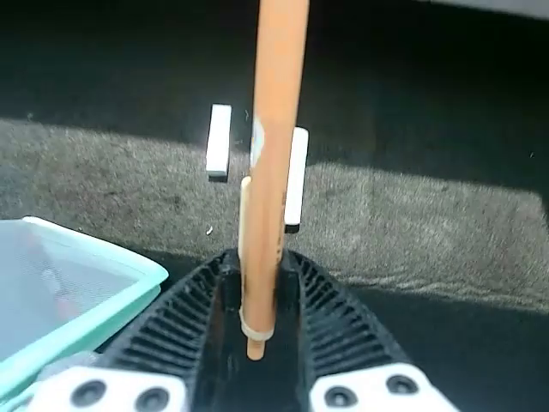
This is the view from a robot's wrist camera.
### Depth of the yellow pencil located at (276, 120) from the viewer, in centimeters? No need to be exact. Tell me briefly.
Roughly 10 centimetres.

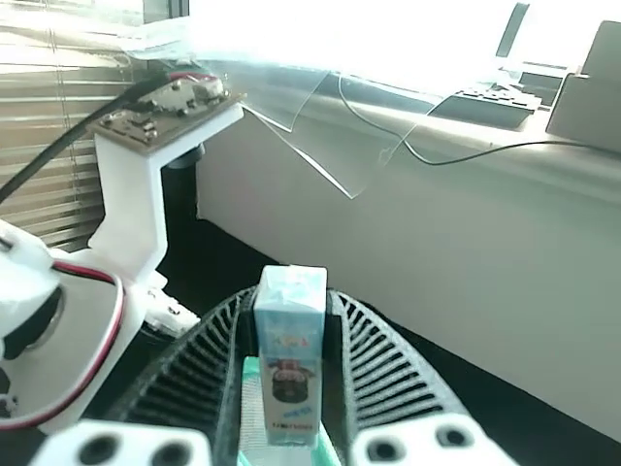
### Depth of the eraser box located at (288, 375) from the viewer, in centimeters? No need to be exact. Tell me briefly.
Roughly 13 centimetres.

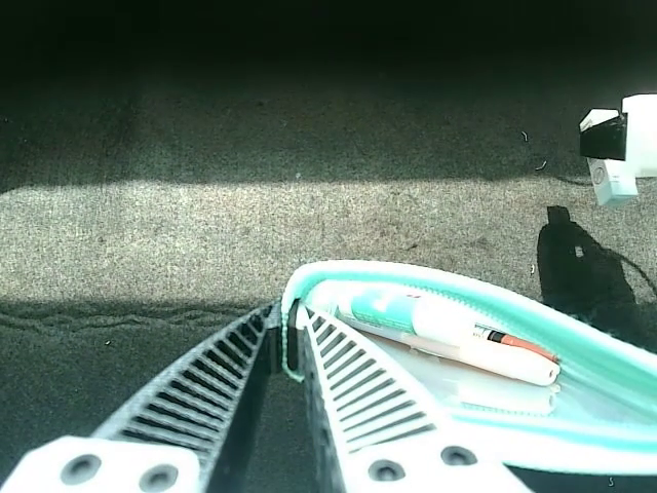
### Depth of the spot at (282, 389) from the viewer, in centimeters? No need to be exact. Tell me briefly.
Roughly 29 centimetres.

